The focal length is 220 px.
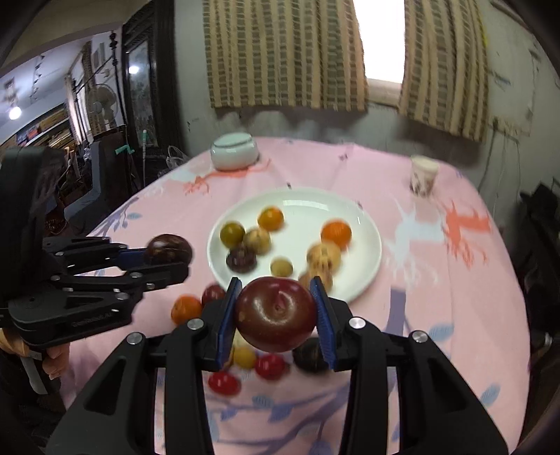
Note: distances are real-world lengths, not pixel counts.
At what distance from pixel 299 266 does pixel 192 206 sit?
281 millimetres

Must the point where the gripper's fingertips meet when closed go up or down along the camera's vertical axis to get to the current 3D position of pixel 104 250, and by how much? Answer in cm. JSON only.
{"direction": "up", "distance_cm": 1.9}

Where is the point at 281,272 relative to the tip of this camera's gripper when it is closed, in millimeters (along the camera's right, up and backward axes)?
(5, -20, -142)

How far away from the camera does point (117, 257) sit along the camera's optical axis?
14.4 centimetres

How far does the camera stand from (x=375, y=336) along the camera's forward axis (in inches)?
2.66

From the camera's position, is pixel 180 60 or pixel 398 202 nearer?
pixel 398 202

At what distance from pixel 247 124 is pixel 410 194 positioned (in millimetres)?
1104

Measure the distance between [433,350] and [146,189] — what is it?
64.5cm

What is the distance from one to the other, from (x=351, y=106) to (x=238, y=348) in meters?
1.05

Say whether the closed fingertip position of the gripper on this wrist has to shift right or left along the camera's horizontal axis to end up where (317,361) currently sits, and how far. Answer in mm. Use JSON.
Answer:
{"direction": "right", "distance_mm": 39}

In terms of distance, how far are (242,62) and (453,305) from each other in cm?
131.5

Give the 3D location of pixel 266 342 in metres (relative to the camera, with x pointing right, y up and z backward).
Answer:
(-0.005, -0.049, -0.084)

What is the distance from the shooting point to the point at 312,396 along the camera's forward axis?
0.552ft

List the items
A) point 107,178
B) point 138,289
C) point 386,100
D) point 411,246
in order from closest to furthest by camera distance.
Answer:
point 138,289, point 411,246, point 386,100, point 107,178

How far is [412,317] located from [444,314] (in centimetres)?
5.3

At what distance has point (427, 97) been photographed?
62.9cm

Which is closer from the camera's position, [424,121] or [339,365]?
[339,365]

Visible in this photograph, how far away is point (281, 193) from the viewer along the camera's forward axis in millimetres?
405

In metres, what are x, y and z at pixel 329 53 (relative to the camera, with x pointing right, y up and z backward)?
(0.245, 0.815, -0.728)

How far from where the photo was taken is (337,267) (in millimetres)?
271

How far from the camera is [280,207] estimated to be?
0.40 meters

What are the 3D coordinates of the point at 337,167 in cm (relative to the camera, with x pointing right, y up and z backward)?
(15.8, 16.1, -53.3)

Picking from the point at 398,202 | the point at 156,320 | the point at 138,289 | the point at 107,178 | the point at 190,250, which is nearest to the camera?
the point at 138,289

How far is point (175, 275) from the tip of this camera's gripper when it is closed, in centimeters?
8.3

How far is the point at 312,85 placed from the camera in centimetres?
79.3

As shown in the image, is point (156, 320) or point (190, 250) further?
point (156, 320)

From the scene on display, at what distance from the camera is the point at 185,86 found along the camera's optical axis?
1.21 metres
